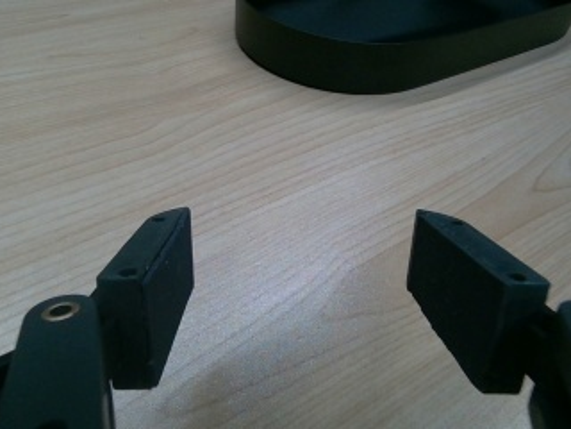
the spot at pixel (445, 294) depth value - 88 mm
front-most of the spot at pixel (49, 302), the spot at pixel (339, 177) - the spot at pixel (49, 302)
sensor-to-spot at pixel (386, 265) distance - 154 mm
